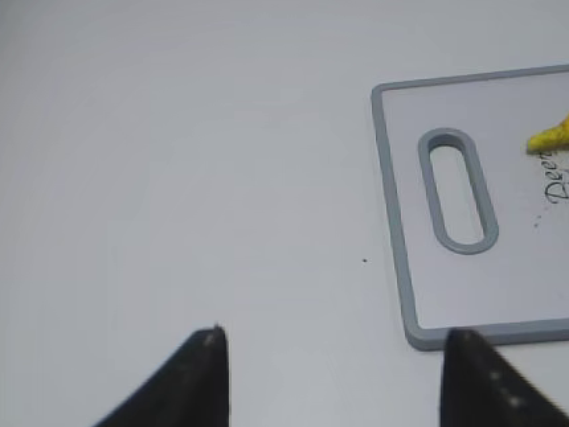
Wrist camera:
Question: What direction, left or right, puts the gripper in line with the board at (x=425, y=291)? Answer in a sentence.
Answer: Measured against the claw, the board at (x=425, y=291) lies right.

Question: Tell me how much farther the gripper must advance to line up with the board at (x=425, y=291). [m] Answer in a sentence.
Answer: In the pointing direction, the distance still to close between the jaws and the board at (x=425, y=291) is 0.246 meters.

